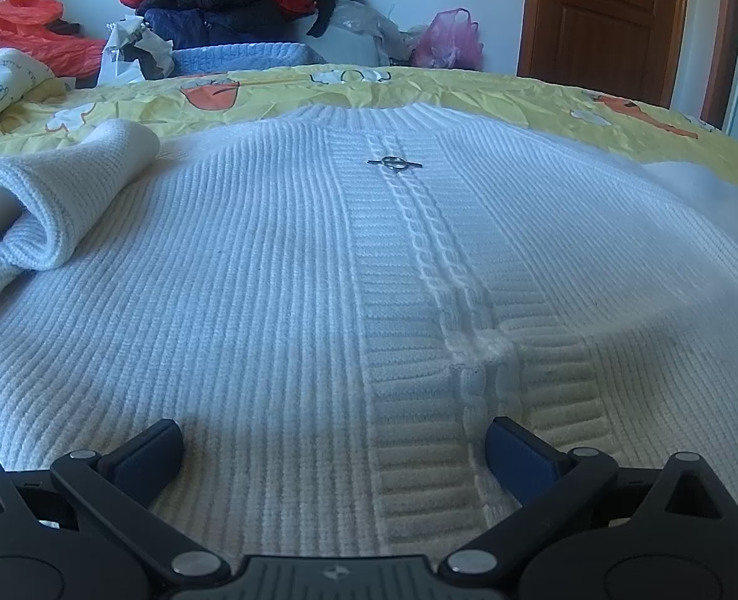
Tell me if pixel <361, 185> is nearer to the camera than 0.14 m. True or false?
false
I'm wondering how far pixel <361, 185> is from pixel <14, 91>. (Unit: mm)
approx 501 mm
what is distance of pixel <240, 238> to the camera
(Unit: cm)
The camera is 22.7 cm from pixel <240, 238>.
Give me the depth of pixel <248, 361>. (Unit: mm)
The camera is 167 mm from pixel <248, 361>.
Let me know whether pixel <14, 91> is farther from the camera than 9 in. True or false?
true
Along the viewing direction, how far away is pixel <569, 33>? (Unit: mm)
Pixel <569, 33> sits about 1884 mm away.
